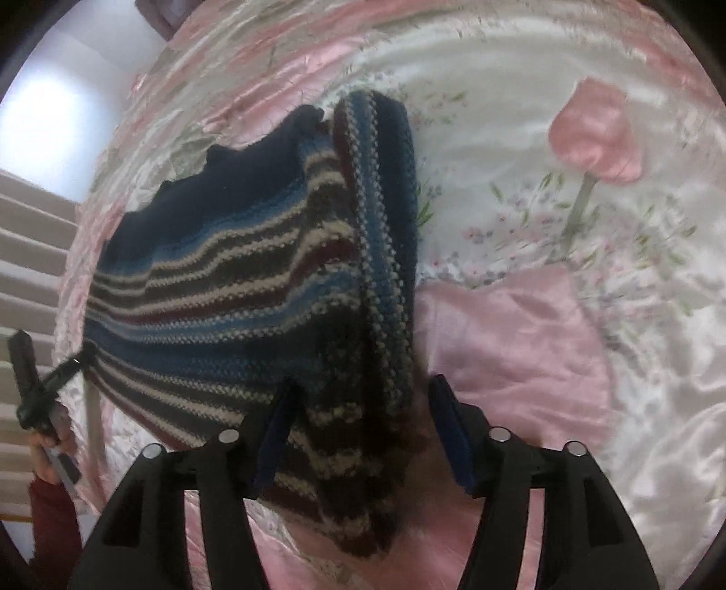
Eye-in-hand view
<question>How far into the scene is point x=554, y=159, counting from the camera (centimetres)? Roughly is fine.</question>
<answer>10 centimetres.</answer>
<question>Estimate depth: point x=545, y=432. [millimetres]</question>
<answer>84 millimetres.</answer>
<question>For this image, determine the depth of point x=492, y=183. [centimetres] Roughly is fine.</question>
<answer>12 centimetres.</answer>
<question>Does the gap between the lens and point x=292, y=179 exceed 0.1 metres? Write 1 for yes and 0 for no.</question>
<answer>1</answer>
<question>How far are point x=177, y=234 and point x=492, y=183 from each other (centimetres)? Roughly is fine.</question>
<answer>25 centimetres.</answer>
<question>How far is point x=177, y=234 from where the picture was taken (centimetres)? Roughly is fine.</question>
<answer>21 centimetres.</answer>
